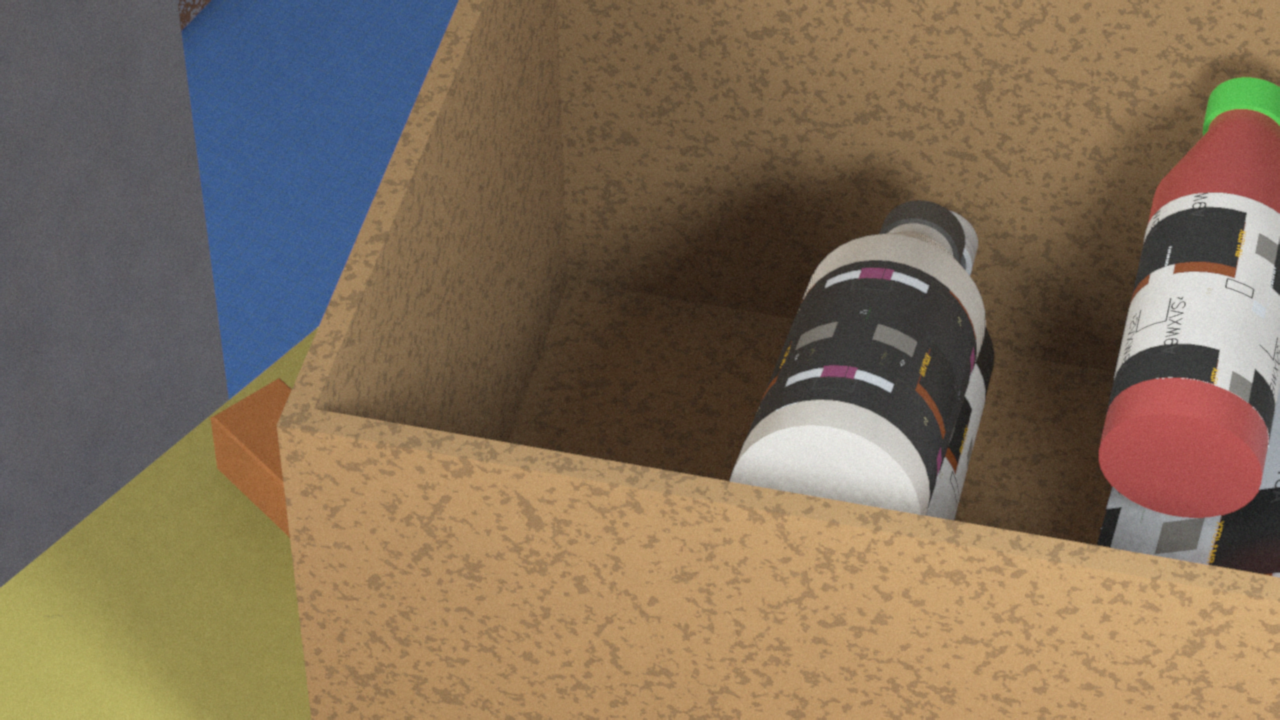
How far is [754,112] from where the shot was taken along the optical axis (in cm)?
146.7

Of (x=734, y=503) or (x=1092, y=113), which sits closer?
(x=734, y=503)

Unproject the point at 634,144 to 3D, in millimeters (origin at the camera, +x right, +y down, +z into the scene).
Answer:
(-2, -81, 1494)

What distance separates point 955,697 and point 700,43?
328 mm

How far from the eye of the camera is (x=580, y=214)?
5.013ft

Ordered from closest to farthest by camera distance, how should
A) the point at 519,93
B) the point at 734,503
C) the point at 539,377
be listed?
the point at 734,503, the point at 519,93, the point at 539,377

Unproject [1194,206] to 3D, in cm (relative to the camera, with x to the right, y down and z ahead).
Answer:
(18.3, -5.1, 130.6)

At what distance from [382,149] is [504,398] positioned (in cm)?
152.4

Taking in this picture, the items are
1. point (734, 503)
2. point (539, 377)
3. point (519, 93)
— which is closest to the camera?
point (734, 503)

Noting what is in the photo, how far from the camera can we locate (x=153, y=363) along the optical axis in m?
2.077

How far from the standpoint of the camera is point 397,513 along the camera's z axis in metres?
1.222

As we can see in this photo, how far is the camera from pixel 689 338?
1.533m

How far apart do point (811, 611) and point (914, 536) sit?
0.052 m

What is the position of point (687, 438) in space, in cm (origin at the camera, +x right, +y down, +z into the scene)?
(1.8, 3.0, 149.6)

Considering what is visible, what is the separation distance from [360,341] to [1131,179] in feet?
1.100

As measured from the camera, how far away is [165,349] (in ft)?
6.834

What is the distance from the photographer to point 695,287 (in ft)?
5.055

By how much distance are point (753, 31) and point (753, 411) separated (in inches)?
6.08

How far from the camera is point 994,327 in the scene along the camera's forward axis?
59.68 inches

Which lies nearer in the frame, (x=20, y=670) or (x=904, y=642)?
(x=904, y=642)

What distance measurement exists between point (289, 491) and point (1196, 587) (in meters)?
0.282

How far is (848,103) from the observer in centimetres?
145.2
